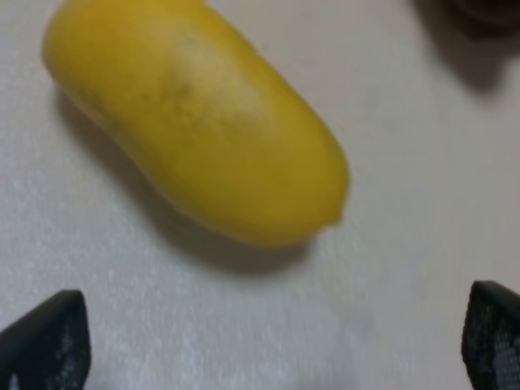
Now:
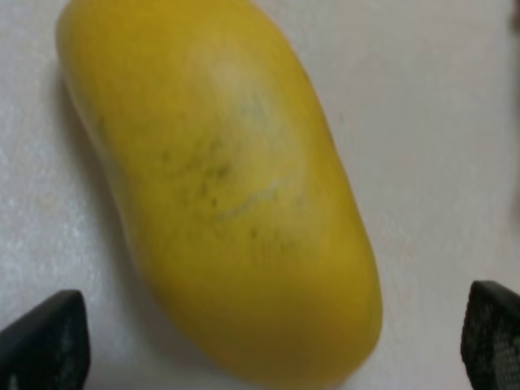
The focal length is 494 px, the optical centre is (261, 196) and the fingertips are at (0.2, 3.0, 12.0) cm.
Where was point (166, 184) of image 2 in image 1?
[153, 116]
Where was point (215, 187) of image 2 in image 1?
[185, 103]
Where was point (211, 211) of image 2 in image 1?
[189, 120]
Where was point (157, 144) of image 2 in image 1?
[135, 91]
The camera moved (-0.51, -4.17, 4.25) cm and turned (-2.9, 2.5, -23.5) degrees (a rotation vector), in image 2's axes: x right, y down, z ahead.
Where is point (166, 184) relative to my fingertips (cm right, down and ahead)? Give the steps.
Match in image 1: (153, 116)
Lens distortion: small
Corrected for the turn = (153, 116) rotated by (2.9, -2.5, 23.5) degrees = (176, 48)
Parallax in y = 48 − 184 = -136 px
Pixels from centre = 48 − 196 = -148 px
Depth = (focal length × move down − pixels from centre × move ahead) ÷ parallax = (494 × (-4.17) − (-148) × 4.25) ÷ (-136) = (-2059.98 − (-629)) ÷ (-136) = -1430.98 ÷ (-136) = 10.5 cm
Right of the camera = (x − centre x) × depth ÷ focal length = (166 − 261) × 10.5 ÷ 494 = -2.0 cm
Down from the camera = (y − centre y) × depth ÷ focal length = (184 − 196) × 10.5 ÷ 494 = -0.3 cm
Offset = (right, down, depth) − fingertips = (-2.0, -0.3, 10.5) − (0.2, 3.0, 12.0) = (-2.2, -3.3, -1.5) cm
Would the fingertips close on that exact spot? no
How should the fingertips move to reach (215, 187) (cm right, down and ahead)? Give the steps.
Match in image 1: (185, 103)
Lens distortion: small
Corrected for the turn = (185, 103) rotated by (2.9, -2.5, 23.5) degrees = (212, 49)
Parallax in y = 49 − 187 = -138 px
Pixels from centre = 49 − 196 = -147 px
Depth = (focal length × move down − pixels from centre × move ahead) ÷ parallax = (494 × (-4.17) − (-147) × 4.25) ÷ (-138) = (-2059.98 − (-624.75)) ÷ (-138) = -1435.23 ÷ (-138) = 10.4 cm
Right of the camera = (x − centre x) × depth ÷ focal length = (215 − 261) × 10.4 ÷ 494 = -1.0 cm
Down from the camera = (y − centre y) × depth ÷ focal length = (187 − 196) × 10.4 ÷ 494 = -0.2 cm
Offset = (right, down, depth) − fingertips = (-1.0, -0.2, 10.4) − (0.2, 3.0, 12.0) = (-1.2, -3.2, -1.6) cm
Would the fingertips close on that exact spot? no
